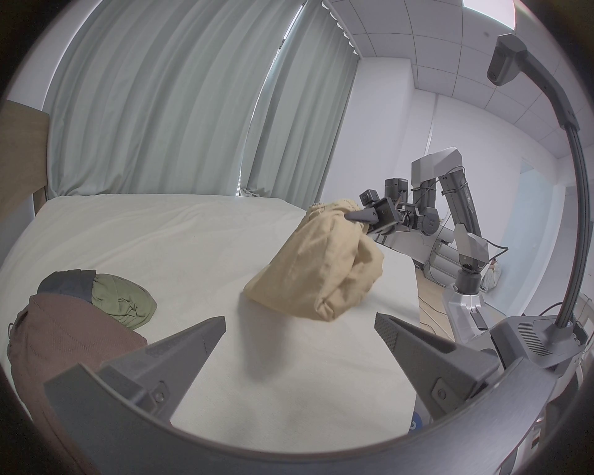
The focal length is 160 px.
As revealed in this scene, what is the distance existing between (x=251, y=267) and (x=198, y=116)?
1114mm

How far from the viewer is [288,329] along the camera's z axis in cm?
29.8

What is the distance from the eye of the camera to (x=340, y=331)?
0.322m

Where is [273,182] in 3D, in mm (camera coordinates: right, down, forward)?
(-255, -597, 1670)

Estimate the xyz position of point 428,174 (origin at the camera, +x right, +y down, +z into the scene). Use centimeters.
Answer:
(32.5, -15.5, 31.2)

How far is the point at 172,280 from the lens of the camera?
30.3 cm

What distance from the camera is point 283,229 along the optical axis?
0.848 meters

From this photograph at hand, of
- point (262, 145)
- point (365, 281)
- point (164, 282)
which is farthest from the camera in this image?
point (262, 145)

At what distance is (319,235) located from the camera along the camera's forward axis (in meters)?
0.216

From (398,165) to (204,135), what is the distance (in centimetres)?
266.4

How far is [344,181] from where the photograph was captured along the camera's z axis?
213.6 cm

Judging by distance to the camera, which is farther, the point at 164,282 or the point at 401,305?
the point at 401,305

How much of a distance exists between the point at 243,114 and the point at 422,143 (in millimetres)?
2670

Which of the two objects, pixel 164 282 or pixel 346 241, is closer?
pixel 346 241

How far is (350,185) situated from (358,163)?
0.322m

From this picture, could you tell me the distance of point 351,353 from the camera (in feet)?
0.887

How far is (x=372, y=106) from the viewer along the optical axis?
171.3cm

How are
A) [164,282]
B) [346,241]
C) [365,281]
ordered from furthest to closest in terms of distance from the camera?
[164,282], [346,241], [365,281]

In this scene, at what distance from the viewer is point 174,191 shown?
958 millimetres

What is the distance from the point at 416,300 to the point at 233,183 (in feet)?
4.872

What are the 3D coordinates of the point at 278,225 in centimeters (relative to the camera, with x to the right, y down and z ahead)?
(-10.2, -6.8, 88.7)

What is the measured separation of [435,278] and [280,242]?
2.446 m

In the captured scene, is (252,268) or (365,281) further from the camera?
(252,268)
